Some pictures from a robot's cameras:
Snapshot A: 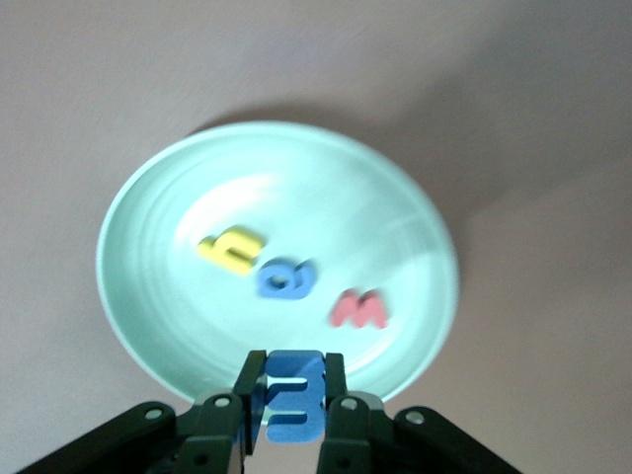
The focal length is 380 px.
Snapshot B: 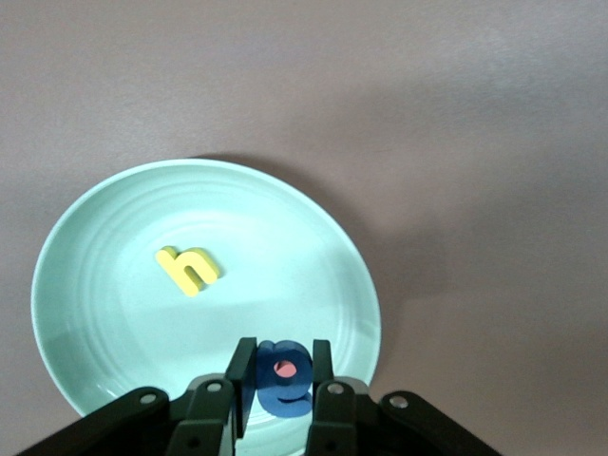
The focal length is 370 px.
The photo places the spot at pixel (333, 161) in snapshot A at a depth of 19.0 centimetres.
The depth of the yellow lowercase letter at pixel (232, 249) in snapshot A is 22.1 centimetres.
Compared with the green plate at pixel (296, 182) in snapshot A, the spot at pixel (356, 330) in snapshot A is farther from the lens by 4.4 centimetres.
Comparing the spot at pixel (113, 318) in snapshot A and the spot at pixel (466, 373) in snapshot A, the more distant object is the spot at pixel (466, 373) in snapshot A.
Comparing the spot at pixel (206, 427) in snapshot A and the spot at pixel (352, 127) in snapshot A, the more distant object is the spot at pixel (352, 127) in snapshot A.
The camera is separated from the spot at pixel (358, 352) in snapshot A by 25.3 centimetres.
